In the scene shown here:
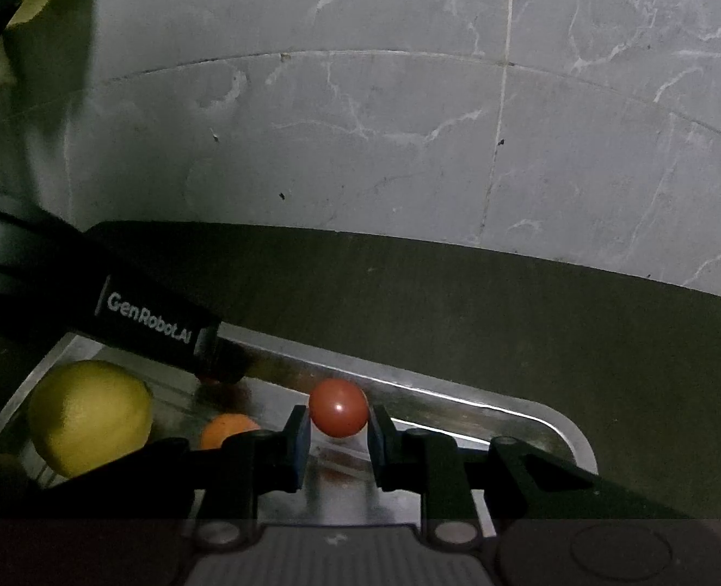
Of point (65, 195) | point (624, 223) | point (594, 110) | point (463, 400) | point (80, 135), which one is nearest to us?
point (463, 400)

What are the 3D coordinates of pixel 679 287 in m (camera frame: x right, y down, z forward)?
(0.267, -0.011, 0.263)

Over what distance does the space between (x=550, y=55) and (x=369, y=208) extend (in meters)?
0.168

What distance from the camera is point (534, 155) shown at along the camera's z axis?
243 millimetres

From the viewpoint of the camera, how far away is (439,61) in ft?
0.720

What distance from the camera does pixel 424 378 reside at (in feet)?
0.606

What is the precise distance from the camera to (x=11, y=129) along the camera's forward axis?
282mm

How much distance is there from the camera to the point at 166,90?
25.6 cm

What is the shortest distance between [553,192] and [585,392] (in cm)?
13.7

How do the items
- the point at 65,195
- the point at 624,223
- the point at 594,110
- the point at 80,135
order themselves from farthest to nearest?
the point at 65,195
the point at 80,135
the point at 624,223
the point at 594,110

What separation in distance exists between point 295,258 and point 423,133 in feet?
0.402

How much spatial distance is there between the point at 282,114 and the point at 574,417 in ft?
0.847

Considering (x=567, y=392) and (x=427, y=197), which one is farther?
(x=427, y=197)

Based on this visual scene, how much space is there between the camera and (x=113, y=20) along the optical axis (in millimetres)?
216

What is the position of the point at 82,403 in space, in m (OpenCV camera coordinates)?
(-0.110, 0.043, 0.130)

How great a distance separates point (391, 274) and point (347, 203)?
2.58 inches

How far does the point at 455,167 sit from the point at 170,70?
0.713 ft

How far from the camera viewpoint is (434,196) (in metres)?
0.276

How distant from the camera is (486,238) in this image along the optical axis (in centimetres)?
28.7

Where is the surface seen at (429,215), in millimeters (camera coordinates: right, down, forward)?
(49, -56, 285)

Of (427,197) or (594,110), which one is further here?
(427,197)

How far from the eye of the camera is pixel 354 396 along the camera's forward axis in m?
0.153

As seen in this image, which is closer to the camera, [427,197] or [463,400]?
[463,400]
